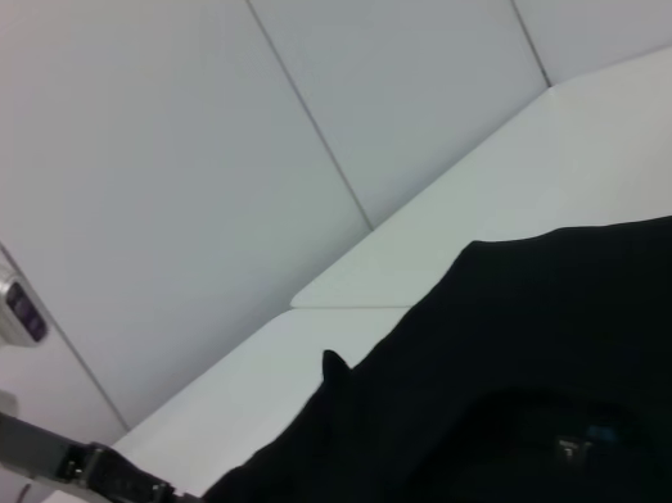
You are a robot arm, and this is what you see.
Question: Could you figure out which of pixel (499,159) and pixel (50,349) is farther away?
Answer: pixel (499,159)

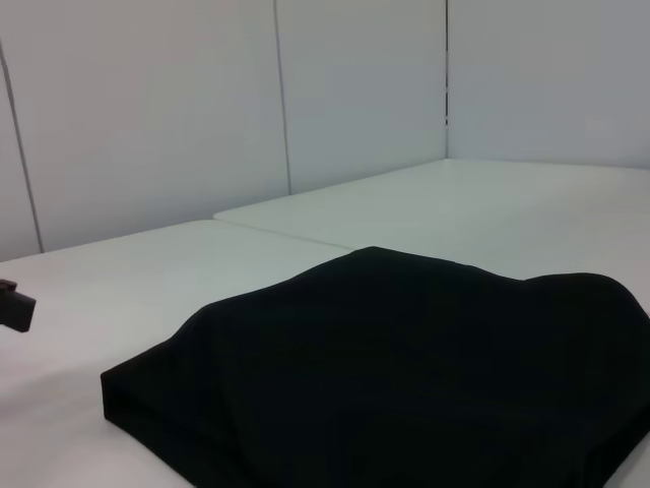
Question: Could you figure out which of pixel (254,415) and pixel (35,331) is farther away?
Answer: pixel (35,331)

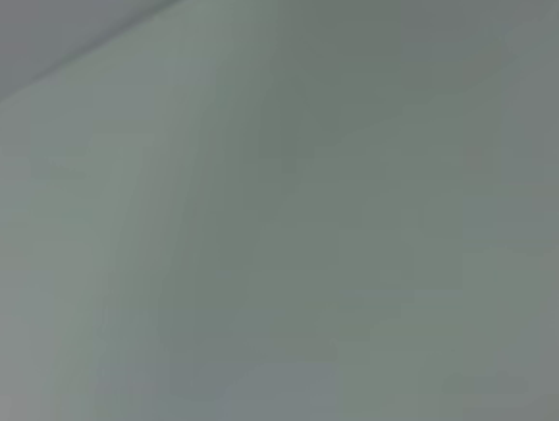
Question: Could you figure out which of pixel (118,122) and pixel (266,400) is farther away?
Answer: pixel (118,122)

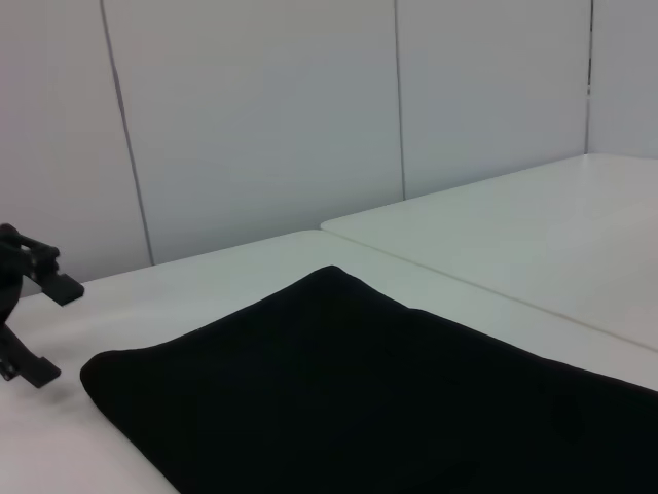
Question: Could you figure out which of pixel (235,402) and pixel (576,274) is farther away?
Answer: pixel (576,274)

